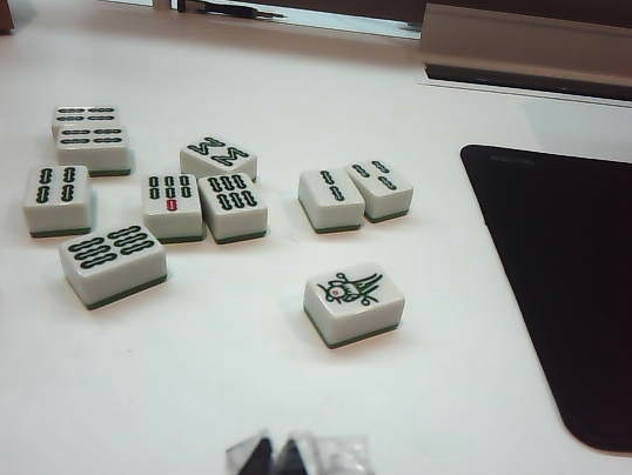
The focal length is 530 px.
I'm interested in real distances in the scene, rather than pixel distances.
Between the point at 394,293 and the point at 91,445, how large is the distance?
0.15 meters

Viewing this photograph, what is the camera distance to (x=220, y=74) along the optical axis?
53.7cm

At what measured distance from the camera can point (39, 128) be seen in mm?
413

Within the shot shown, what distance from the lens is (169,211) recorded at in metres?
0.31

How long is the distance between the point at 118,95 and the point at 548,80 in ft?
1.56

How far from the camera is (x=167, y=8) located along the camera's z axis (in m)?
0.69

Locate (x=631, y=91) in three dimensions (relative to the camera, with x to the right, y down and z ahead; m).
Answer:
(0.377, -0.175, 0.635)

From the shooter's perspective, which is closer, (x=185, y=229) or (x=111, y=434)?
(x=111, y=434)

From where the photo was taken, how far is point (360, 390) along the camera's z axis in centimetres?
24.8

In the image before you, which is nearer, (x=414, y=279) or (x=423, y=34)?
(x=414, y=279)

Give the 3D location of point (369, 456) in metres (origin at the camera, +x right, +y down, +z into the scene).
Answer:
(0.022, 0.092, 0.222)

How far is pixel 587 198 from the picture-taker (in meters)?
0.41

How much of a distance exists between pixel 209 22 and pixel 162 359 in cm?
52.2

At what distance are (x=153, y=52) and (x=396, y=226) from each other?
0.36m

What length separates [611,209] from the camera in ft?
1.31

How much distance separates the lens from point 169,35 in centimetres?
61.2

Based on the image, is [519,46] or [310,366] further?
[519,46]
